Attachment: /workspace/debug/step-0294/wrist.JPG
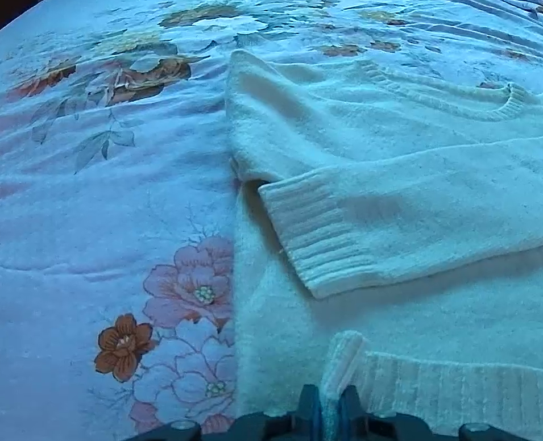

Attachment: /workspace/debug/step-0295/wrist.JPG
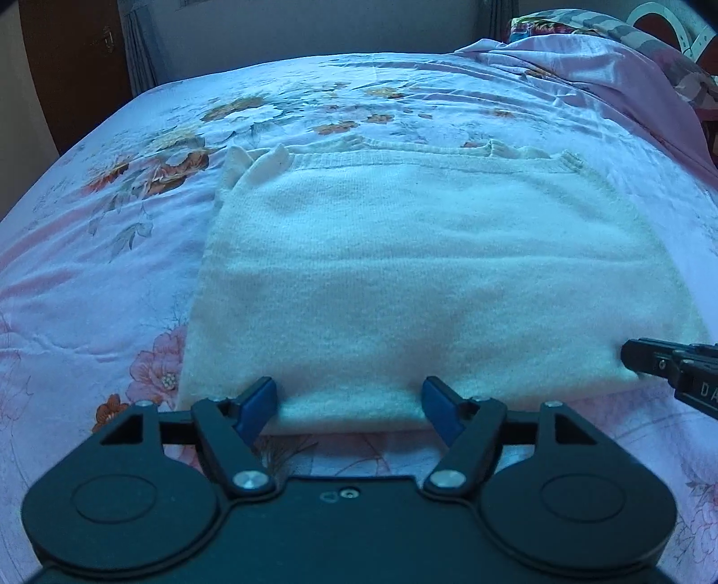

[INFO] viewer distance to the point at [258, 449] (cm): 14.4
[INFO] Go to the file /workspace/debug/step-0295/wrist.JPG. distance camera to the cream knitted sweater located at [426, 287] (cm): 19.2
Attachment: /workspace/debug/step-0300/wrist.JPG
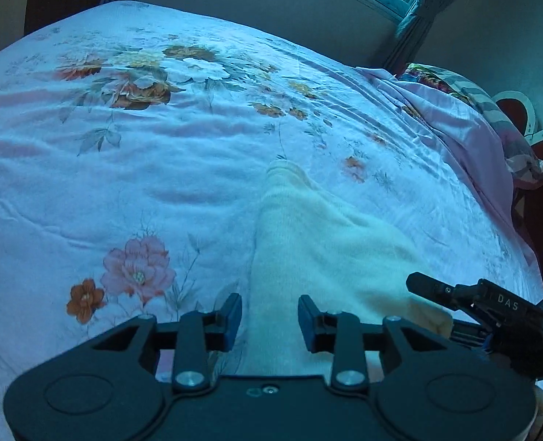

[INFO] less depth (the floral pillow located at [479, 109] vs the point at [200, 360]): point at [200, 360]
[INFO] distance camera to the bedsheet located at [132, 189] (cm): 24.1
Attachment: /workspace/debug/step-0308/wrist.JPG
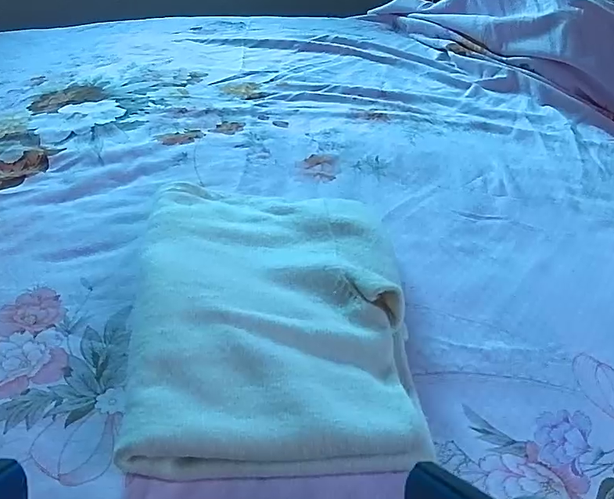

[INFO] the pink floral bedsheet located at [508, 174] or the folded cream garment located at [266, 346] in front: folded cream garment
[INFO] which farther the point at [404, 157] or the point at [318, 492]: point at [404, 157]
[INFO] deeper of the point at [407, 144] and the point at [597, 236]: point at [407, 144]
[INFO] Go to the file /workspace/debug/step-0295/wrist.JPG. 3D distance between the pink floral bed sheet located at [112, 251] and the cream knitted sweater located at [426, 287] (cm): 28.9
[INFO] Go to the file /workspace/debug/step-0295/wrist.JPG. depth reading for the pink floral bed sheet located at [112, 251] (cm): 26.3
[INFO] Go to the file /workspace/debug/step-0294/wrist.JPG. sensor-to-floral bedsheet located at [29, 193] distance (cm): 28.7
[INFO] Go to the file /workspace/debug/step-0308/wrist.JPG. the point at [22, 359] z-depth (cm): 37.4
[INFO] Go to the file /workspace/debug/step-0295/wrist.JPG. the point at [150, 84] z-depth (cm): 127.8
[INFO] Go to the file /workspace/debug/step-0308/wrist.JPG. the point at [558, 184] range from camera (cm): 68.4
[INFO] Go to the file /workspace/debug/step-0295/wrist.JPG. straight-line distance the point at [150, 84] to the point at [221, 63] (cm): 41.3
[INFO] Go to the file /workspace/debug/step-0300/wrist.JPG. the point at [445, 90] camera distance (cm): 81.5
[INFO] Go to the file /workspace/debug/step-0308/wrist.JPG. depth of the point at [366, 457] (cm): 32.2
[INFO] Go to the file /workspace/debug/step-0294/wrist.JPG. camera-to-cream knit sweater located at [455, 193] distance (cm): 24.1
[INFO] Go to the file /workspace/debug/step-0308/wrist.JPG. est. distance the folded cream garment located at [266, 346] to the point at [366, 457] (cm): 9.5
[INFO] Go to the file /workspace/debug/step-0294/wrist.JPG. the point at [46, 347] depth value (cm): 18.5
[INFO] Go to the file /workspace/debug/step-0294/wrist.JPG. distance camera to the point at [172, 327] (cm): 19.1
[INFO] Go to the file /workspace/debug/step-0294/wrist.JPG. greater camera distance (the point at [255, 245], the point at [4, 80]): point at [4, 80]
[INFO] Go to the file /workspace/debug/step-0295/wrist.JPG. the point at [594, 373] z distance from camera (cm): 15.5
